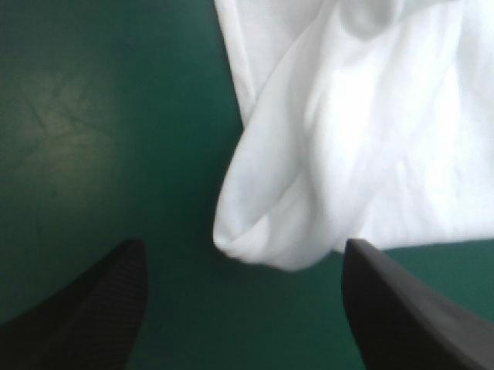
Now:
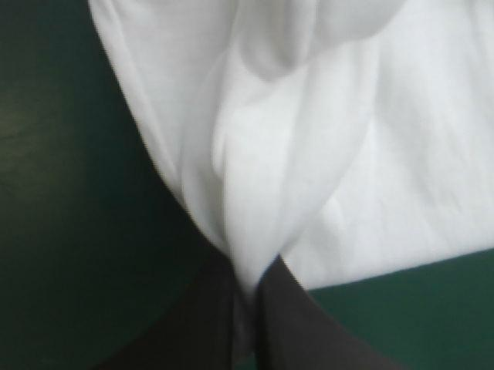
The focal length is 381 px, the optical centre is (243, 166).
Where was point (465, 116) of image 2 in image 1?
out of view
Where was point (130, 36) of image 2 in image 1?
[243, 0]
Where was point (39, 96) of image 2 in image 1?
[153, 56]
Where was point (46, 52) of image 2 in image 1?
[163, 16]
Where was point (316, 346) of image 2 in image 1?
on the gripper
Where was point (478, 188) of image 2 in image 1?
out of view
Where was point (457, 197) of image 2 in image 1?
out of view
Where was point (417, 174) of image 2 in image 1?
out of view
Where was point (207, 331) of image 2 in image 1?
on the gripper
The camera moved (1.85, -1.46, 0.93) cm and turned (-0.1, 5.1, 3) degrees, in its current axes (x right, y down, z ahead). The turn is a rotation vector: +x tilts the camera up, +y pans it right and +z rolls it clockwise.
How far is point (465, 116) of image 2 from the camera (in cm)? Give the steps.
In image 1: out of view, so can't triangulate
Estimated depth ~ 13.0 cm
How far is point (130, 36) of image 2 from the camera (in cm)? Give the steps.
In image 1: (243, 0)
Lens distortion: small
With the camera's turn undone = (243, 0) rotated by (0.1, -5.1, -3) degrees = (200, -1)
Parallax in x = 200 - 130 = 70 px
Pixels from centre = 200 - 243 = -43 px
Depth = (focal length * move right - pixels from centre * move ahead) / parallax = (381 * 1.85 - (-43) * 0.93) / 70 = (704.85 - (-39.99)) / 70 = 744.84 / 70 = 10.6 cm
